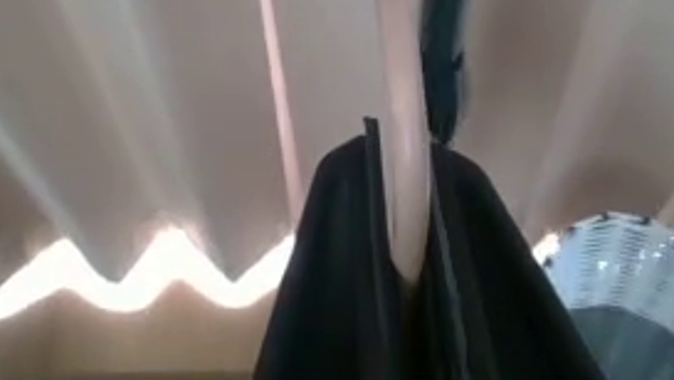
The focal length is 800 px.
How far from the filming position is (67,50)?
2.407 feet

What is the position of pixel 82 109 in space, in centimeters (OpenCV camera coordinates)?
(-26.1, -8.2, 81.9)

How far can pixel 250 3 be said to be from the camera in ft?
2.317

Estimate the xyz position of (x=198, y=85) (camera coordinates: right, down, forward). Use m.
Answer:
(-0.142, -0.107, 0.819)

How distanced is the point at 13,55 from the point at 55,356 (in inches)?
19.10

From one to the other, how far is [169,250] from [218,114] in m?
0.316

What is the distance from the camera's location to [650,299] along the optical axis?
2.515 ft

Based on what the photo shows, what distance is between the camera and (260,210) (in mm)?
1046

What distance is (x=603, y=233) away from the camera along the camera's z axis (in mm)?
742

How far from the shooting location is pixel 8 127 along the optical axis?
0.839 m

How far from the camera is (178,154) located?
36.68 inches

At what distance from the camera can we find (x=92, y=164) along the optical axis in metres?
0.920

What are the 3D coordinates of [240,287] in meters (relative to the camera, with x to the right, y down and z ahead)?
(-0.133, 0.136, 1.101)

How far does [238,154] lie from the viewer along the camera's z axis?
3.079ft
